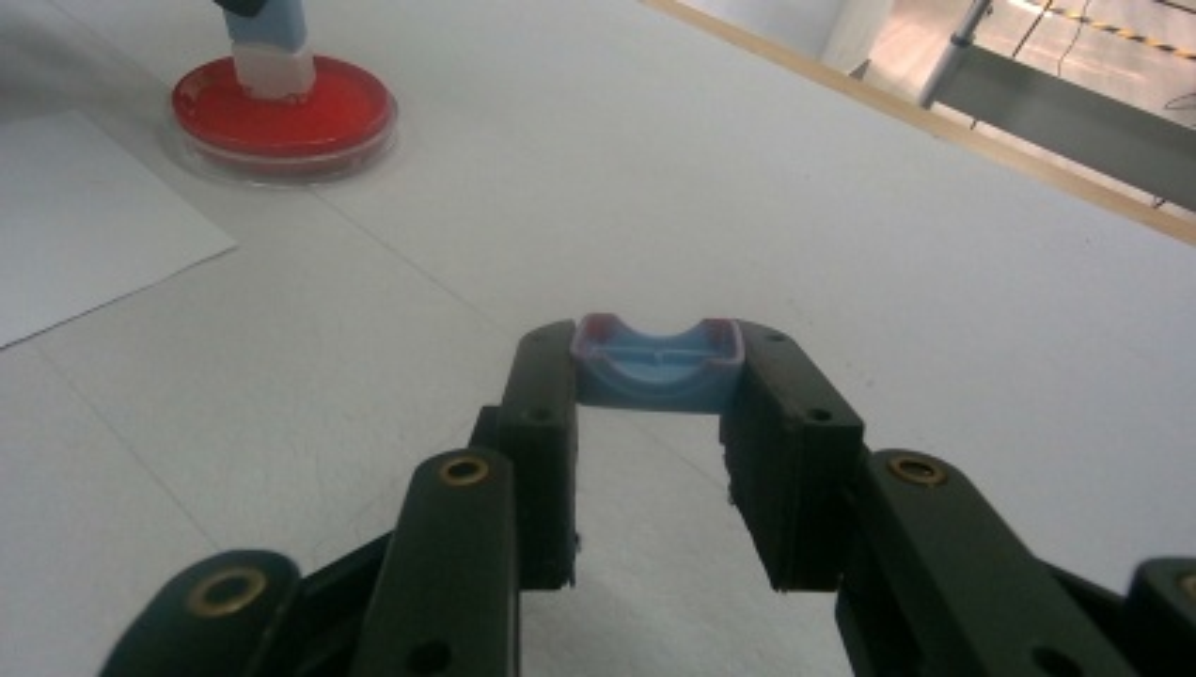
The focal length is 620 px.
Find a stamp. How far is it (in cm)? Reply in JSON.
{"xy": [277, 46], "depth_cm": 21.8}
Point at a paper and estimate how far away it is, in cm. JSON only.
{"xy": [83, 227], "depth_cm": 18.6}
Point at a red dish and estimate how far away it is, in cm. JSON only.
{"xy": [283, 105], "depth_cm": 23.0}
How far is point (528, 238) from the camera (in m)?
0.222
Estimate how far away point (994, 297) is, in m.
0.251
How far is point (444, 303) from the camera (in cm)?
19.2
